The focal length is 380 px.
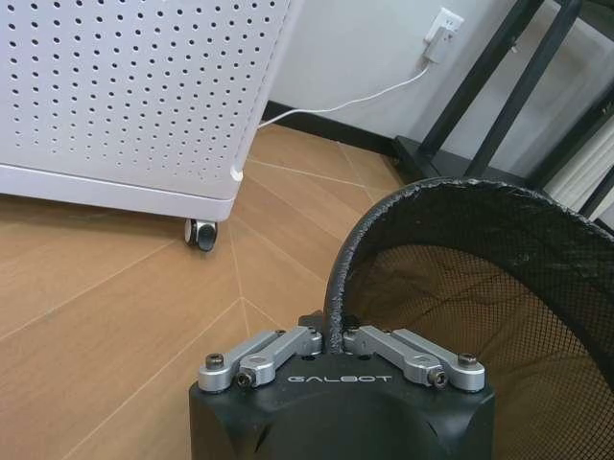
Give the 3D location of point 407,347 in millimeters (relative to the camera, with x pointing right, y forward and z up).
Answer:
(38, 145, -44)

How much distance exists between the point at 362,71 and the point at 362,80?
0.025 meters

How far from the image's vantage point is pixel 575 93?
1295mm

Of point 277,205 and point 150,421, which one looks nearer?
point 150,421

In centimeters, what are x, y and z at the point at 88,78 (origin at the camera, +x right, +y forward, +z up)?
(-23.0, 39.2, 16.3)

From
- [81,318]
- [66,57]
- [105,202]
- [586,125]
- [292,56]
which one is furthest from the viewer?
[586,125]

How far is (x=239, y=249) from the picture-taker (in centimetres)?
63.8

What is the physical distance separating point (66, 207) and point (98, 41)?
27.5cm

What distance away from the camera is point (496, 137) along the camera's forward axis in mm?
939

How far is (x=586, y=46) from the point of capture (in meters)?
1.177

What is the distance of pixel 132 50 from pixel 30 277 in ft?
0.960

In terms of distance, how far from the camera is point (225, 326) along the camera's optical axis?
515mm

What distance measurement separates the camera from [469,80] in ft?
3.365

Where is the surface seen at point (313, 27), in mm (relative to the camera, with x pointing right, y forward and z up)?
(11, 928, 510)

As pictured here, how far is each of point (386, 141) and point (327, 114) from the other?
230 millimetres

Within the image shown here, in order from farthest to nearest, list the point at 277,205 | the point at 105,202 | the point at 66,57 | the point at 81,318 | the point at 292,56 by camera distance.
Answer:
the point at 292,56 → the point at 277,205 → the point at 105,202 → the point at 81,318 → the point at 66,57

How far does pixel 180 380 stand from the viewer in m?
0.434

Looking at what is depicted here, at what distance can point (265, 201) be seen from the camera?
777 millimetres

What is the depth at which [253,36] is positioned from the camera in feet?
1.344

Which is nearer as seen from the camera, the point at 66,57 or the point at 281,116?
the point at 66,57

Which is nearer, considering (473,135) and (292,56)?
(292,56)

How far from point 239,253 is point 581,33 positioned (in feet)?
4.092

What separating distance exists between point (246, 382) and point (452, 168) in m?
1.157
